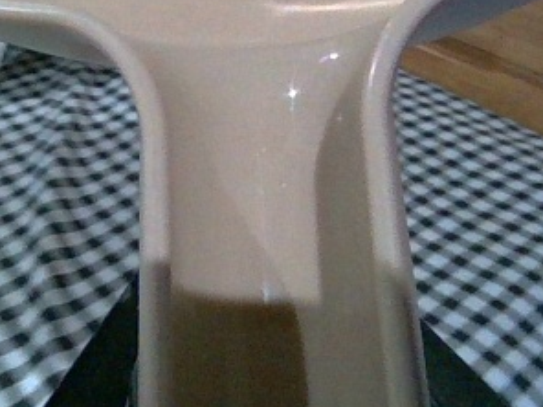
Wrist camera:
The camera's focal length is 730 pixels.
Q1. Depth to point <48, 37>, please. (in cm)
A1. 9.3

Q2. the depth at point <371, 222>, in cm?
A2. 7.7

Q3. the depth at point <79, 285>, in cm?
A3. 45.8

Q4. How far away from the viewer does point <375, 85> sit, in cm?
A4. 8.0

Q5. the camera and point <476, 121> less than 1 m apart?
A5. Yes.

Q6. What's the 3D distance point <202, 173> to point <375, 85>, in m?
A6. 0.025

